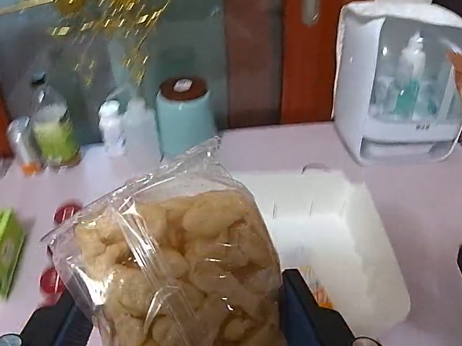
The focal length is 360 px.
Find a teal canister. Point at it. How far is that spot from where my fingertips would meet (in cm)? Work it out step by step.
Where the fingertips would meet: pixel (181, 278), depth: about 13.1 cm
Teal canister: pixel (183, 100), depth: about 60.3 cm
Forward = object depth - fingertip depth = 60.3 - 13.1 = 47.2 cm
Right of the fingertips: about 0.2 cm
Down from the fingertips: about -18.2 cm
Straight-line distance = sqrt(forward^2 + right^2 + down^2) = sqrt(47.2^2 + 0.2^2 + (-18.2)^2) = 50.6 cm
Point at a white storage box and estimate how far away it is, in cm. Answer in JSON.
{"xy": [324, 225], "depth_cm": 52.3}
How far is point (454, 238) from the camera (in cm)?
46.6
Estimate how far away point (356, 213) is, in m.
0.480
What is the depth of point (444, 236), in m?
0.472
